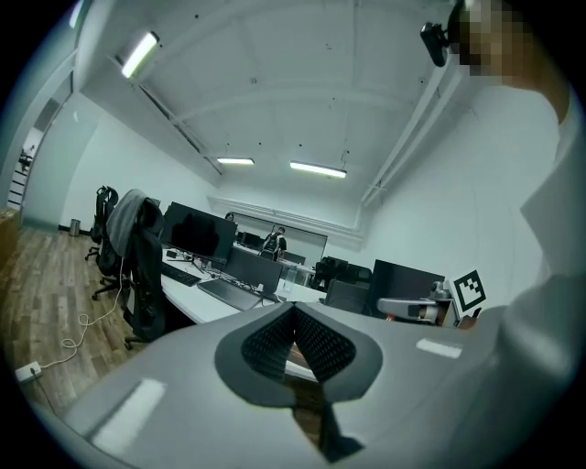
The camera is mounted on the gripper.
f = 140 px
Am I right that point 230,166 is closer to the camera than point 345,133, or not? Write 1 for yes and 0 for no.
0

Am I right that point 248,226 is closer to the camera than point 196,132, or not? Write 1 for yes and 0 for no.
0

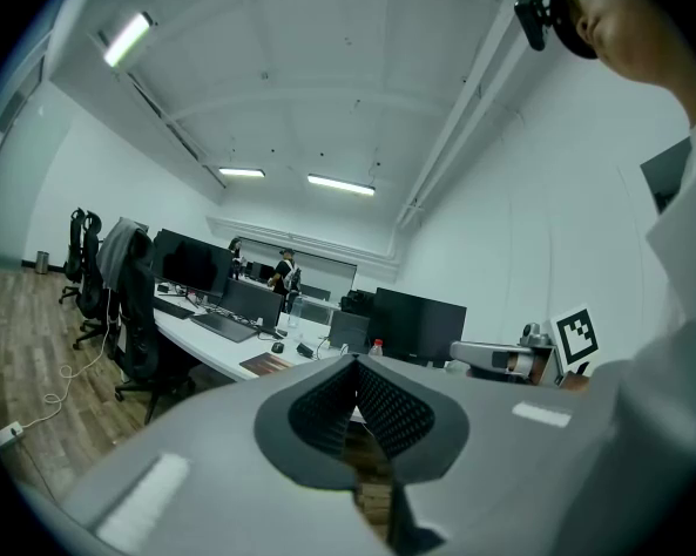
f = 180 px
Am I right that point 502,307 is closer to the camera than point 250,142, or not? Write 1 for yes and 0 for no.
1

Am I right that point 298,209 is closer to the camera than point 305,180, or not? Write 1 for yes and 0 for no.
0

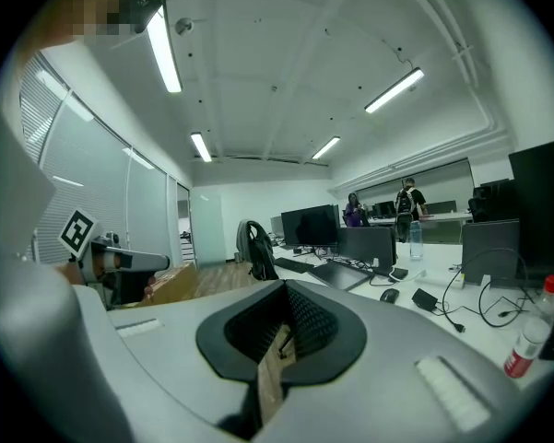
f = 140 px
Am I right that point 232,217 is closer to the camera than point 259,85, or not? Write 1 for yes and 0 for no.
0

Am I right that point 171,254 is closer to the camera than point 242,189, or not? Write 1 for yes and 0 for no.
1

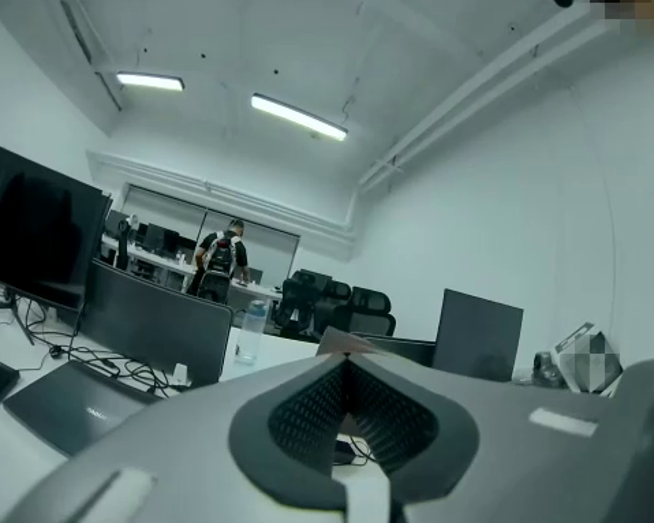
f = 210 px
Am I right that point 522,329 is closer to the camera than point 320,310, or not? Write 1 for yes and 0 for no.
1

Am I right that point 463,204 is closer to the camera than point 213,118, or not? Write 1 for yes and 0 for no.
1

